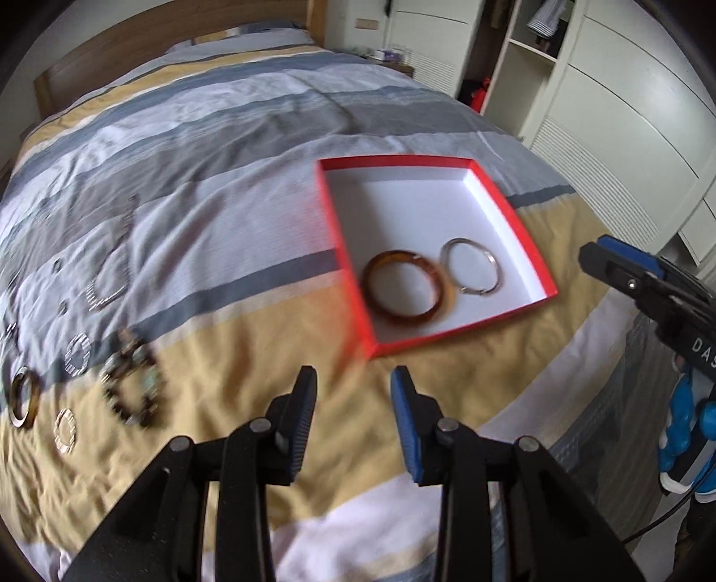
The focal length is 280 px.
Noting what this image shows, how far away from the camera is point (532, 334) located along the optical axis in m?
0.233

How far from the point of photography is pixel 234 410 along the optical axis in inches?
6.53

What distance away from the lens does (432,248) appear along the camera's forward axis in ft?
0.888

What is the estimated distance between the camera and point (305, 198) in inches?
11.17

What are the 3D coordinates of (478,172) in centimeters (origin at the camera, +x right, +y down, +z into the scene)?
(15.8, -16.6, 29.9)

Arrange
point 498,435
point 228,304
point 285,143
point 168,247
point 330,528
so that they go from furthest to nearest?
1. point 285,143
2. point 168,247
3. point 228,304
4. point 498,435
5. point 330,528

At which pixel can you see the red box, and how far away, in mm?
[354,287], 197 mm

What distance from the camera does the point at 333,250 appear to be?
9.97 inches

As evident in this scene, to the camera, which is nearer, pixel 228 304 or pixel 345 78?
pixel 228 304

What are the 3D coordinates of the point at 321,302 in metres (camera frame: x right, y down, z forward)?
(-0.027, 0.001, 0.225)

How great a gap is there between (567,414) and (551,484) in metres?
0.216

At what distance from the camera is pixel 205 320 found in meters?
0.201

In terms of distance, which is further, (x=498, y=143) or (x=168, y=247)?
(x=498, y=143)

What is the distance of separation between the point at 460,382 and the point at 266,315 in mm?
165

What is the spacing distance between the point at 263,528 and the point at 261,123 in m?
0.488

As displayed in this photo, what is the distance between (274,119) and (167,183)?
210 millimetres

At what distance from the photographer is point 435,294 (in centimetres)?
24.3

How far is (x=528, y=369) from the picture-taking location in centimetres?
21.1

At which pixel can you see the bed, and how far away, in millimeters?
(224, 336), 196 millimeters
